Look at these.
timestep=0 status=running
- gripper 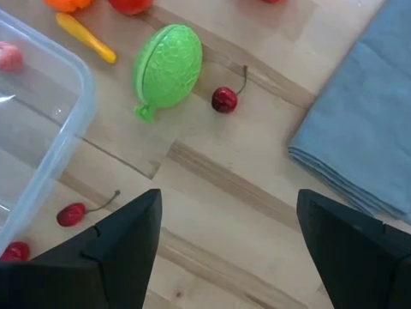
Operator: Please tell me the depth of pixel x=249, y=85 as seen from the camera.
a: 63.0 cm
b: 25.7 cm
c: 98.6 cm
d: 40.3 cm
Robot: b: 25.7 cm
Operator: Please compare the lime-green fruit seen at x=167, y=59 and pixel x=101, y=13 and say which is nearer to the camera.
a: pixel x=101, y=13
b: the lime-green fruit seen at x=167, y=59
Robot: b: the lime-green fruit seen at x=167, y=59
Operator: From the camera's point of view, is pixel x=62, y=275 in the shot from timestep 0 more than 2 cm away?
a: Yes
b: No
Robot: a: Yes
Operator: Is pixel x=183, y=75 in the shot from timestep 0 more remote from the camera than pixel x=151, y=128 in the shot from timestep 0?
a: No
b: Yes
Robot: a: No
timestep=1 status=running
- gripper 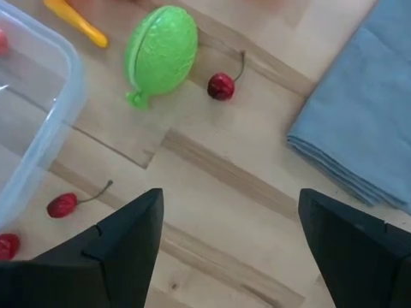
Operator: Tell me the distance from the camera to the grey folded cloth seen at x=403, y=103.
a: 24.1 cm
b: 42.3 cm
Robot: a: 24.1 cm
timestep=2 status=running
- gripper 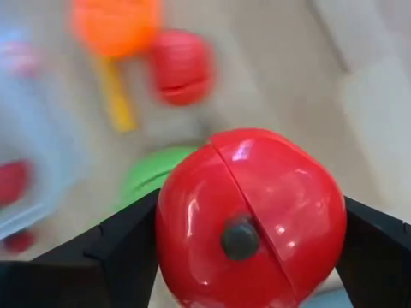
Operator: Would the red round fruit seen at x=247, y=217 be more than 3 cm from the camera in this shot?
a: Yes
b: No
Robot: a: Yes
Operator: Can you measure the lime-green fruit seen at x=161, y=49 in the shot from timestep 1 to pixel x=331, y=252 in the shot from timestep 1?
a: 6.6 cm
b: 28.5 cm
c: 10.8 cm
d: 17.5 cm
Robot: d: 17.5 cm
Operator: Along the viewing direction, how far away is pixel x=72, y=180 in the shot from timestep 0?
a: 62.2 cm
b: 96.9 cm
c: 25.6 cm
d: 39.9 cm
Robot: c: 25.6 cm
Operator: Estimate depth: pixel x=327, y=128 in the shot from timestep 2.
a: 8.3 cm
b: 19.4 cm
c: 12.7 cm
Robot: b: 19.4 cm
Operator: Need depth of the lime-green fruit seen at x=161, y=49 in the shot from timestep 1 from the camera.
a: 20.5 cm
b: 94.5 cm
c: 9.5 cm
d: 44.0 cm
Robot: a: 20.5 cm
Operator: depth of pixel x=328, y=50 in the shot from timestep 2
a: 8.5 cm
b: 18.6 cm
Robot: b: 18.6 cm
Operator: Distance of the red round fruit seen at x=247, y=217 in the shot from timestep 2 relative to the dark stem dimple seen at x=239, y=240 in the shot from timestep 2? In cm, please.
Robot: 0.6 cm
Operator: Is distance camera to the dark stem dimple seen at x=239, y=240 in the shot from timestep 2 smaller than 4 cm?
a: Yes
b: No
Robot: b: No
